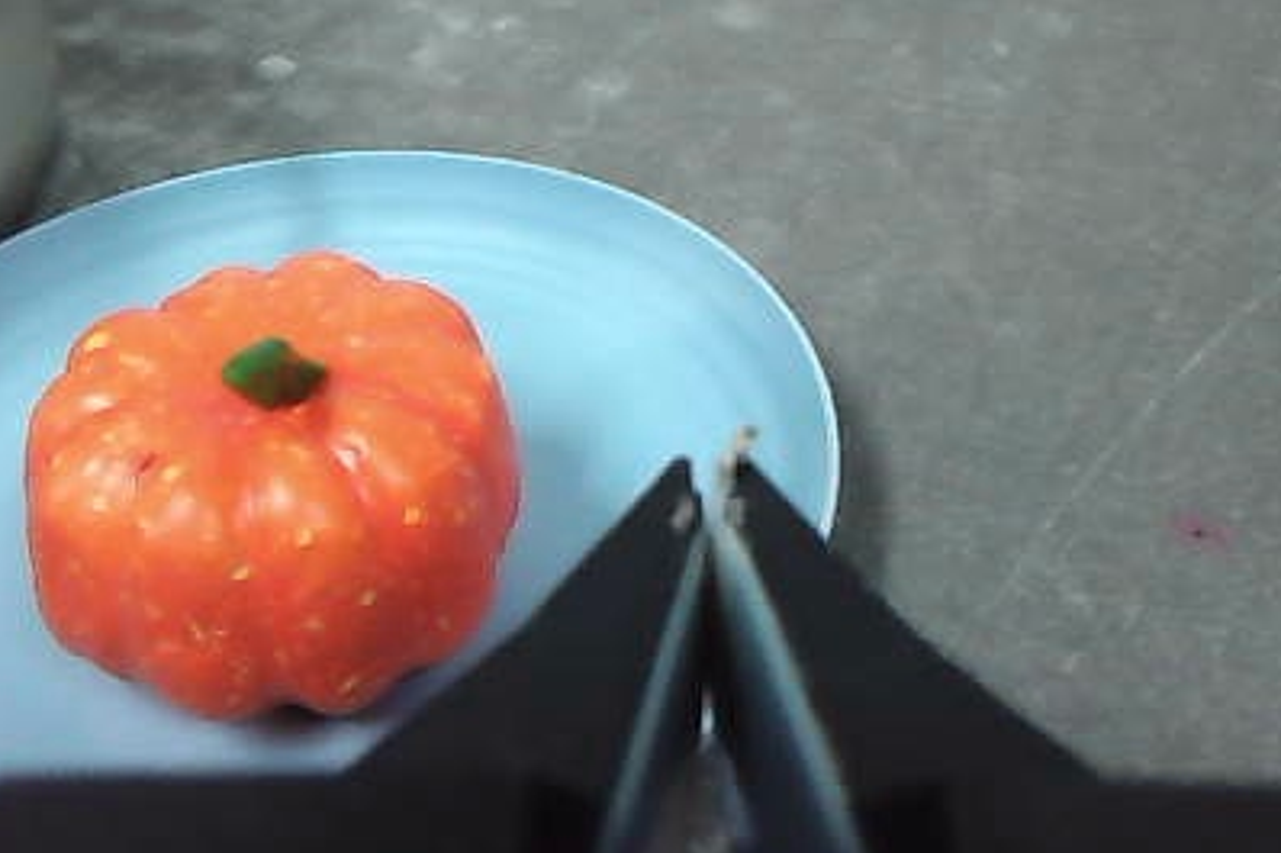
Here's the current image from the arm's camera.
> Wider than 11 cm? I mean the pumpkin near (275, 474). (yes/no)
No
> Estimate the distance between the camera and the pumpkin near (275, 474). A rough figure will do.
22 cm
